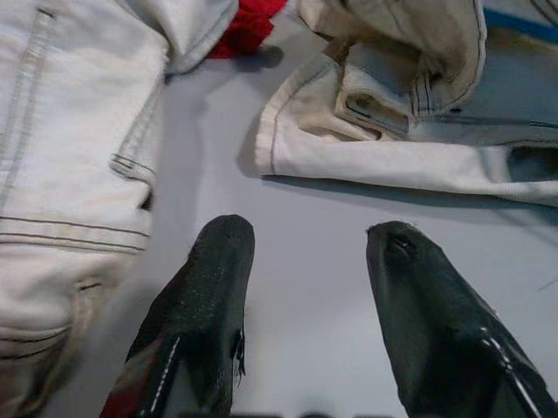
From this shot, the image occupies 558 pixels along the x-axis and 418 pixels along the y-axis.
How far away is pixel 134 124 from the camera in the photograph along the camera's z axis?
18.1 centimetres

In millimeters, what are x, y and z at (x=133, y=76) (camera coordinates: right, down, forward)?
(-85, -78, 201)

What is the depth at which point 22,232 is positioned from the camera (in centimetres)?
12.3

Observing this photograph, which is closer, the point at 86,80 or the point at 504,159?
the point at 86,80

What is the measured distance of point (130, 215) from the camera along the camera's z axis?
0.15 m

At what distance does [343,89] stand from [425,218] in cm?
10.6

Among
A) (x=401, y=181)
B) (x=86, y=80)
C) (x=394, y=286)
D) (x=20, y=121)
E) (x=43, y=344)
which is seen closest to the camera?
(x=394, y=286)

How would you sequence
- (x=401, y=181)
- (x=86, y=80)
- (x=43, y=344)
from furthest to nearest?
(x=401, y=181), (x=86, y=80), (x=43, y=344)

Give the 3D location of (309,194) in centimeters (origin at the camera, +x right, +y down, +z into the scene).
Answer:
(1.7, -1.0, 22.4)

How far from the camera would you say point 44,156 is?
143 millimetres

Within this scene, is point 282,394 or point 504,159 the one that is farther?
point 504,159

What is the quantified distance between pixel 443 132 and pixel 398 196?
2.43 inches

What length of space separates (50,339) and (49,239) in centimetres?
3.4

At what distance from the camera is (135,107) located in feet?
0.62

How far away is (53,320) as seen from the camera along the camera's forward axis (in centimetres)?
11.9

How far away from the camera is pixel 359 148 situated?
0.22 meters

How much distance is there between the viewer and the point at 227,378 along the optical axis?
0.234 feet

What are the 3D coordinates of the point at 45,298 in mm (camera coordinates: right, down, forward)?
(-78, 29, 116)

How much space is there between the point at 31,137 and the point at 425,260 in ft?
0.52

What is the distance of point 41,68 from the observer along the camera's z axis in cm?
16.6

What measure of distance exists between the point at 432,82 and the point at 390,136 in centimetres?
4.8

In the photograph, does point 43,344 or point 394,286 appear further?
point 43,344

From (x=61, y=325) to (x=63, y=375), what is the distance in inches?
1.47
